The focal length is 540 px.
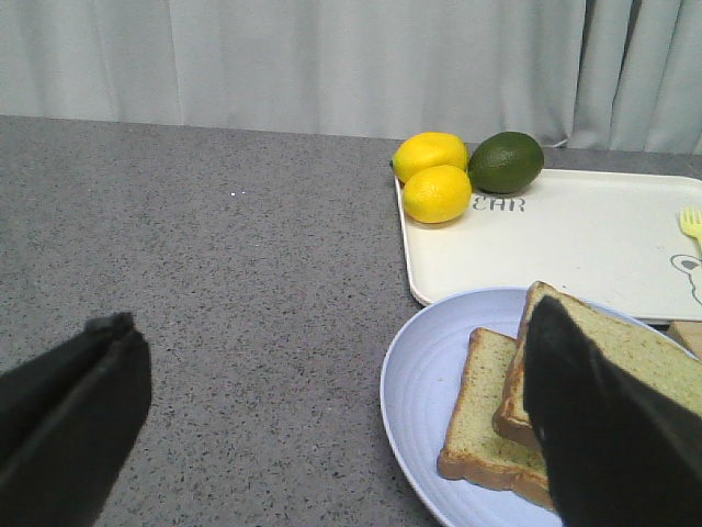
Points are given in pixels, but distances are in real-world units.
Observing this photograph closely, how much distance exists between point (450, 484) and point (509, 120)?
55.0 centimetres

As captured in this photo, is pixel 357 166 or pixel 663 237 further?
pixel 357 166

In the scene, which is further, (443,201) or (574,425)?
(443,201)

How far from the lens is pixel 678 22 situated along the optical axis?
66.2 cm

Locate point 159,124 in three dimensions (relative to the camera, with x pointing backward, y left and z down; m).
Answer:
(-0.734, 0.261, -0.155)

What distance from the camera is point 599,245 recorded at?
0.536 m

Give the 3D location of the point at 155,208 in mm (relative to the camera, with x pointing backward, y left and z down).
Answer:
(-551, 201, -32)

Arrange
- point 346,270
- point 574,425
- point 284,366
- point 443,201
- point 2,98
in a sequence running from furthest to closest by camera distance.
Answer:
point 2,98, point 443,201, point 346,270, point 284,366, point 574,425

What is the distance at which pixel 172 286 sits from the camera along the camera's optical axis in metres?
0.449

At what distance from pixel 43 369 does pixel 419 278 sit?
414 millimetres

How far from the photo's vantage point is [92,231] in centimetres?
51.1

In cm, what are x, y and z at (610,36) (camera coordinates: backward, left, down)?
(-66.0, -31.4, -24.6)

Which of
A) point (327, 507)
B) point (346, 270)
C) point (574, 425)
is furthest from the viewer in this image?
point (346, 270)

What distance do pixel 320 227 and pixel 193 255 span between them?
0.413 feet

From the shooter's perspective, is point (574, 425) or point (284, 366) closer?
point (574, 425)

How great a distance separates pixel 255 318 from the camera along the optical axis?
16.54 inches

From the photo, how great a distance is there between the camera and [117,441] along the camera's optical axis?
0.283 ft

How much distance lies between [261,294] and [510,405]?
22.1 cm

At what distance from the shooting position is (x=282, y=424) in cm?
34.0

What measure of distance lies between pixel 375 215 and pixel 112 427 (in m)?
0.486

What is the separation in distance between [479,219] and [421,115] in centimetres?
22.4

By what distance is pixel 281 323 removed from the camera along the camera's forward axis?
1.372ft

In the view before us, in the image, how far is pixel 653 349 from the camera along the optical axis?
0.335 meters
